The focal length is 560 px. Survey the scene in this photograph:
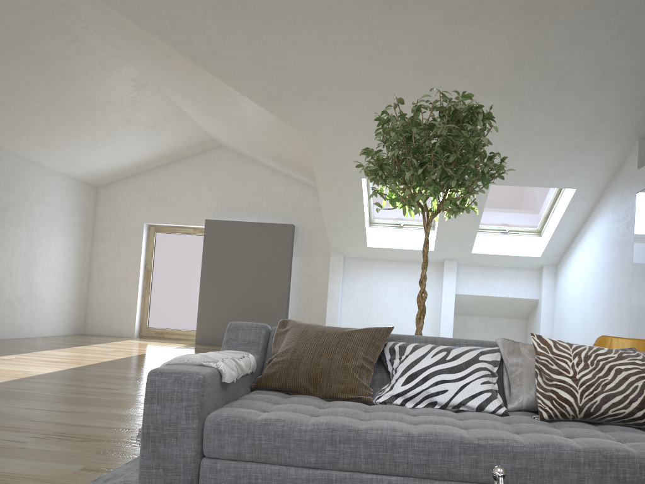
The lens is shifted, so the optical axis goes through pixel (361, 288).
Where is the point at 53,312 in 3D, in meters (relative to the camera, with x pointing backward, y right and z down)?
(-9.52, -5.24, 0.41)

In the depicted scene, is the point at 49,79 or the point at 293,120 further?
the point at 49,79

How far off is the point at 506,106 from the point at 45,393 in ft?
16.3

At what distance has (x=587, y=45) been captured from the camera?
4995 millimetres

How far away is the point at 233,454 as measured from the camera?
1.84 meters

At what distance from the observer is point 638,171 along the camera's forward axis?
236 inches

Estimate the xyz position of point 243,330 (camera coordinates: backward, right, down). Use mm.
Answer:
(-2678, -564, 202)

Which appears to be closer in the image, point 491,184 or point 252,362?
point 252,362

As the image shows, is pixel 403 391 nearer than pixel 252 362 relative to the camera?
Yes

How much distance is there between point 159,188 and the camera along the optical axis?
34.4 feet

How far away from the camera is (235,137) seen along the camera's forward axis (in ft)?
28.9

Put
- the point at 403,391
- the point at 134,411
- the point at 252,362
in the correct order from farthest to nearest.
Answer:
the point at 134,411
the point at 252,362
the point at 403,391

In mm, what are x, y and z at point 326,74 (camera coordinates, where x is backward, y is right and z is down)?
(-5614, -348, -2145)

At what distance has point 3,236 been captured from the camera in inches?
324

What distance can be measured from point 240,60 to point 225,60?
16 centimetres

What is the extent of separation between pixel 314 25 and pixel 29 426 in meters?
3.98

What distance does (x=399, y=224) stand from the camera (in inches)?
349

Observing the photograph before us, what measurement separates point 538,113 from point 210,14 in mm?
3369

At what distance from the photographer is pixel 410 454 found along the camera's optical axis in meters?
1.79

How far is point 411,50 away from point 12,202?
21.6ft

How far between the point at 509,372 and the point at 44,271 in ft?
29.5

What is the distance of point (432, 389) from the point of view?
225 cm

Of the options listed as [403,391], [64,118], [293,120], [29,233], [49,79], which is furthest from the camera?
[29,233]
